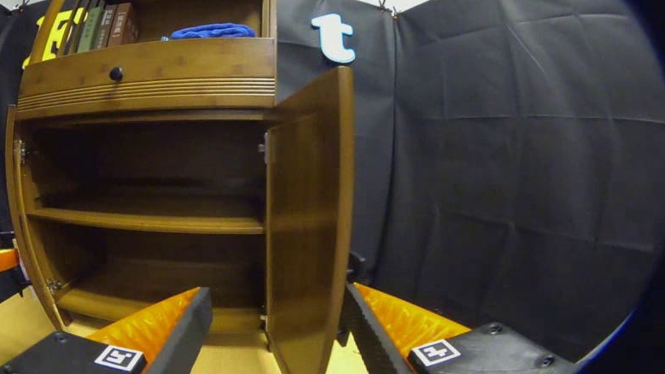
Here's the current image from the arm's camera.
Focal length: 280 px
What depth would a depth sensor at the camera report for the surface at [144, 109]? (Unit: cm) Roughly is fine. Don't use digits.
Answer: thirty-seven centimetres
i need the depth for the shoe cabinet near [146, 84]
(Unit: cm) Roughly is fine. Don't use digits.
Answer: thirty-six centimetres
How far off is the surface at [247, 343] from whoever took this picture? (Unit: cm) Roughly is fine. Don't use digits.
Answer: fifty-seven centimetres
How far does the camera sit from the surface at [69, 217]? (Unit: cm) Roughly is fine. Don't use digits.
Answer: thirty-six centimetres
